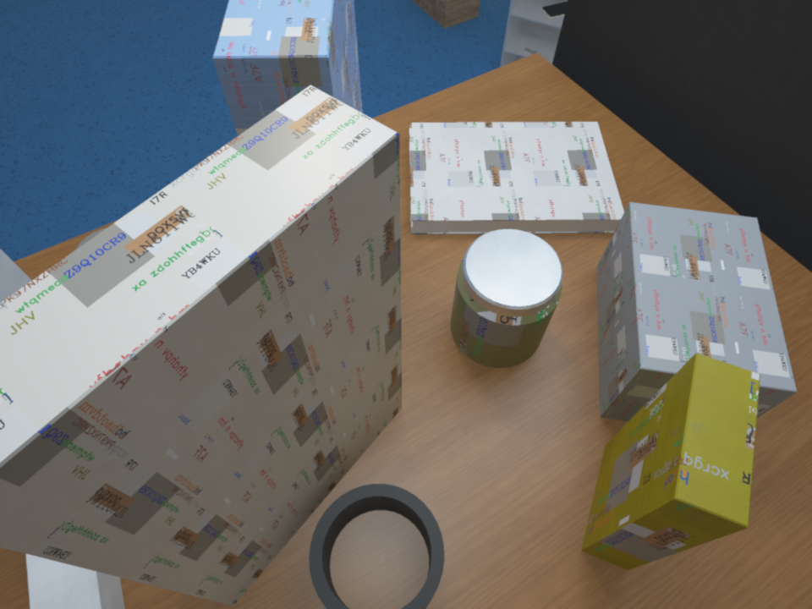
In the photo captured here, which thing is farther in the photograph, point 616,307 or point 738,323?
point 616,307

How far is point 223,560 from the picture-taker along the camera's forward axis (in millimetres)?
334

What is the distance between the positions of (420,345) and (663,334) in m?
0.211

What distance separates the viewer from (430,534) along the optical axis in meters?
0.385

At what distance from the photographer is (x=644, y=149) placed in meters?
0.665

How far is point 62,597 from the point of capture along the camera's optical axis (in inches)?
14.61

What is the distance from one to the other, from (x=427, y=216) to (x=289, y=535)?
13.07 inches

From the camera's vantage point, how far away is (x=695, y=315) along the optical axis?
1.382ft

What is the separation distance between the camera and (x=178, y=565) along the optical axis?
0.931ft

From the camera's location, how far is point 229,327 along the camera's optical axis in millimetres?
204

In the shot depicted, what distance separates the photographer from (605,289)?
1.716ft

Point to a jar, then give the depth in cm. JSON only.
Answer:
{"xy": [505, 297], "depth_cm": 42.4}

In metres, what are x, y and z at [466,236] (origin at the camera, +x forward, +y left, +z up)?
(0.591, -0.066, 0.074)

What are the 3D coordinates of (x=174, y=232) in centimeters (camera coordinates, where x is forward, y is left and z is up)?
(19.7, 8.4, 2.6)

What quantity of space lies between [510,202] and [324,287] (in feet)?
1.265

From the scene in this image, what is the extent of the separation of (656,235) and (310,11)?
331 mm

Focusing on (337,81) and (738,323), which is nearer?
(337,81)

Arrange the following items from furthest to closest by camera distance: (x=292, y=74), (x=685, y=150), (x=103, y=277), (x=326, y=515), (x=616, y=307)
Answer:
(x=685, y=150), (x=616, y=307), (x=326, y=515), (x=292, y=74), (x=103, y=277)
